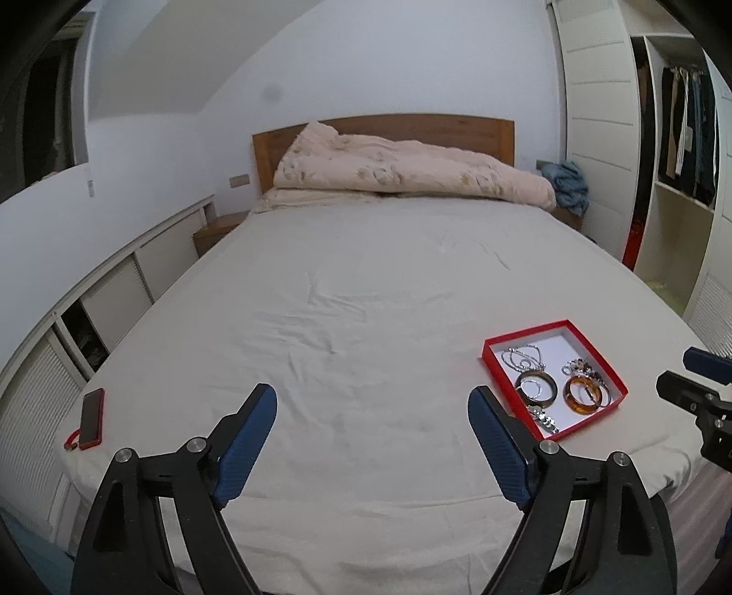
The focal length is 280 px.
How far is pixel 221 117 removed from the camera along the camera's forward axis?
1.405 m

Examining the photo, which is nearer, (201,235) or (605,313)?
(605,313)

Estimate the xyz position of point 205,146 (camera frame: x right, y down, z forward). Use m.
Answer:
(-1.228, -1.244, 1.518)

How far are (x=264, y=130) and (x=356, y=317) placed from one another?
1714mm

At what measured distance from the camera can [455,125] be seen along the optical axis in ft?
4.727

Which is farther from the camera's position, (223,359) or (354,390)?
(223,359)

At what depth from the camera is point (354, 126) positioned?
1482 millimetres

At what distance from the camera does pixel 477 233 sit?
92.0 cm

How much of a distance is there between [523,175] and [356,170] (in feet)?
3.002

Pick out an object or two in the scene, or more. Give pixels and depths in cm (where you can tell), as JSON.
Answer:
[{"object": "open wardrobe", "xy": [680, 151]}, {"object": "folded beige quilt", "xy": [411, 172], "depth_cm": 128.4}, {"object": "red phone", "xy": [91, 418]}, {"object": "shallow red box", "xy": [504, 380], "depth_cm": 37.6}, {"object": "blue cloth", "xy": [569, 185], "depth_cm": 132.7}, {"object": "wooden headboard", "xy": [411, 127], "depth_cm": 146.9}]

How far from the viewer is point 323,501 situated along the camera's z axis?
27.1cm

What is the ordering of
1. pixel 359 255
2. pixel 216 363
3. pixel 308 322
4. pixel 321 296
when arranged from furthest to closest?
pixel 359 255
pixel 321 296
pixel 308 322
pixel 216 363

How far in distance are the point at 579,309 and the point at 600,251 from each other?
0.568 meters

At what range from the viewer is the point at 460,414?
0.359 m

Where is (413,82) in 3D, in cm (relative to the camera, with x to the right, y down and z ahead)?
(26.2, -147.9, 131.1)

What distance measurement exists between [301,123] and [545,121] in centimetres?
169.6

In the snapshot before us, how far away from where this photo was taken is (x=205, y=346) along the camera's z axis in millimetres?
518

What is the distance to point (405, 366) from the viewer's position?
44.5 centimetres
